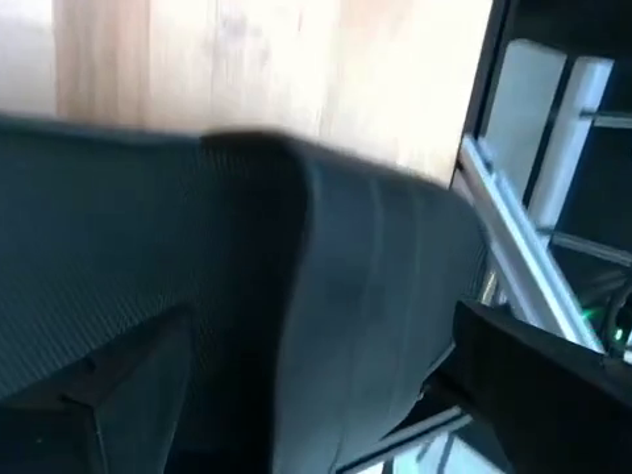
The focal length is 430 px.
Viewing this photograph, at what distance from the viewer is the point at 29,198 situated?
0.359 feet

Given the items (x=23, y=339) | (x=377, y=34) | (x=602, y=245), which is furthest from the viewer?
(x=602, y=245)

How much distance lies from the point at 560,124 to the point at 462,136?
5.891ft

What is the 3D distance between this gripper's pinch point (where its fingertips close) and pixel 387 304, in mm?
55

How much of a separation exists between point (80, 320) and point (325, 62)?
12.5cm

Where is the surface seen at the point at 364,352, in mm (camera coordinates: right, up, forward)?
(17, -41, 154)

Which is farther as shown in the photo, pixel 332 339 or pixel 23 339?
pixel 332 339

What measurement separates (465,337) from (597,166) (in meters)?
2.056

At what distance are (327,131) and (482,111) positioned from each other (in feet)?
0.301

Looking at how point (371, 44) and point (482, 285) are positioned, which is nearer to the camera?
point (371, 44)

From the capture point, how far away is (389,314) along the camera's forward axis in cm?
16.0

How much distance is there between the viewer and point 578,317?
7.84 inches

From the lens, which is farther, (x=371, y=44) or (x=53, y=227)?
(x=371, y=44)

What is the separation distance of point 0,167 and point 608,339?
0.419 meters

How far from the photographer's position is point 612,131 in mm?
1767

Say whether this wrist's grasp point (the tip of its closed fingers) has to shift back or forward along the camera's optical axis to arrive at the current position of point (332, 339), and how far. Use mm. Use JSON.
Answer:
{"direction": "forward", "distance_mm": 32}

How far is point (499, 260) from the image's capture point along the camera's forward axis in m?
0.215

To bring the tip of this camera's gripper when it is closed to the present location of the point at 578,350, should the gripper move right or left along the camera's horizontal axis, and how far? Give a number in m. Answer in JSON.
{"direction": "right", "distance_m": 0.046}

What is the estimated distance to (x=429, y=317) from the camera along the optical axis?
0.596 feet

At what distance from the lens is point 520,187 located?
5.683ft

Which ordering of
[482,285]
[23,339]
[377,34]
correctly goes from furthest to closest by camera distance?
[482,285] → [377,34] → [23,339]

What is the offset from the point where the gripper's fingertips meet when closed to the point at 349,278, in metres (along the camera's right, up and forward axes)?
(0.008, 0.006, 0.032)

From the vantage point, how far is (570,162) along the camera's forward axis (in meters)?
1.863

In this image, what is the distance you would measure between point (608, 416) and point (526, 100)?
5.764ft

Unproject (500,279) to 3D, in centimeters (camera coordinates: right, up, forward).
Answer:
(9.1, -2.1, 21.6)

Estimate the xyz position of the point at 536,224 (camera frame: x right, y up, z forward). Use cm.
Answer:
(93.3, 5.3, 187.4)

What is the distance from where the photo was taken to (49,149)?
0.112 meters
